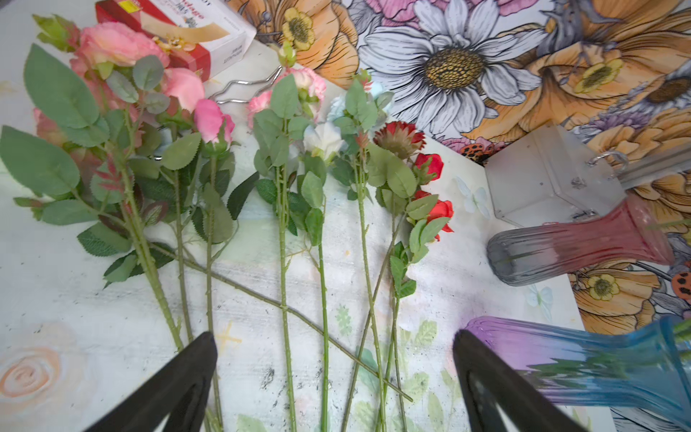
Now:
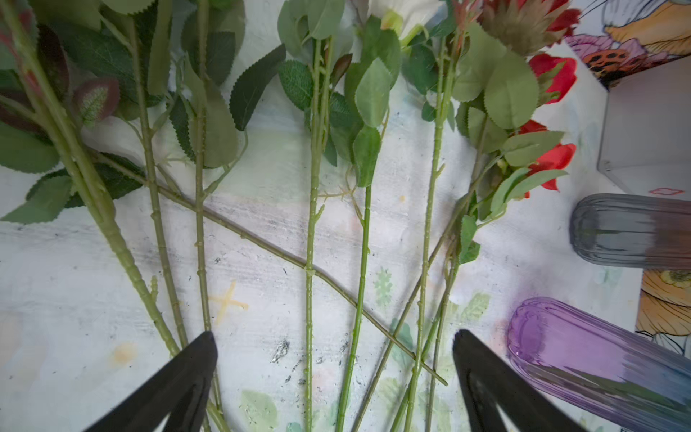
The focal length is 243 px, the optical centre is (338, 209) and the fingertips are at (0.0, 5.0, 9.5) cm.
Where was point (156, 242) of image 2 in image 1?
[180, 296]
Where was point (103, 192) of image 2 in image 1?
[154, 262]
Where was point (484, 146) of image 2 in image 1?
[395, 211]
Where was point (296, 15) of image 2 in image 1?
[263, 156]
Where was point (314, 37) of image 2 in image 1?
[274, 166]
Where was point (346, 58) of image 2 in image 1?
[294, 173]
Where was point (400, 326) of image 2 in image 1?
[361, 351]
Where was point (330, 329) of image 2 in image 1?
[306, 357]
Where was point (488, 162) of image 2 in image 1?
[400, 220]
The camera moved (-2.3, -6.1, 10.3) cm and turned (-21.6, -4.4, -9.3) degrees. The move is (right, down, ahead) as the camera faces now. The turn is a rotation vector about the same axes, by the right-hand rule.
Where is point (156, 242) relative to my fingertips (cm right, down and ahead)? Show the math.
In image 1: (180, 296)
Lens distortion: small, but non-square pixels can throw off triangulation
Depth by eye ≈ 16.4 cm
Right of the camera = (x - centre x) * depth / focal length = (156 - 338) * 16.4 / 243 = -12.3 cm
Down from the camera = (y - centre y) * depth / focal length = (242 - 209) * 16.4 / 243 = 2.2 cm
From the fingertips = (right, down, depth) - fingertips = (-12.3, 2.2, 16.4) - (0.0, 5.0, 9.5) = (-12.3, -2.8, 6.9) cm
Would closing now pinch that exact spot? no
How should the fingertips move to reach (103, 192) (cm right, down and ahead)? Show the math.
In image 1: (154, 262)
Lens distortion: small
With the camera's turn undone = (154, 262) rotated by (21.6, 4.4, 9.3) degrees = (181, 141)
Parallax in x = 181 - 103 = 78 px
Pixels from centre = 181 - 338 = -157 px
Depth = (focal length * move right - pixels from centre * move ahead) / parallax = (243 * (-2.3) - (-157) * 10.3) / 78 = (-558.9 - (-1617.1)) / 78 = 1058.2 / 78 = 13.6 cm
Right of the camera = (x - centre x) * depth / focal length = (103 - 338) * 13.6 / 243 = -13.2 cm
Down from the camera = (y - centre y) * depth / focal length = (192 - 209) * 13.6 / 243 = -1.0 cm
From the fingertips = (right, down, depth) - fingertips = (-13.2, -1.0, 13.6) - (0.0, 5.0, 9.5) = (-13.2, -6.0, 4.1) cm
Would closing now pinch that exact spot? no
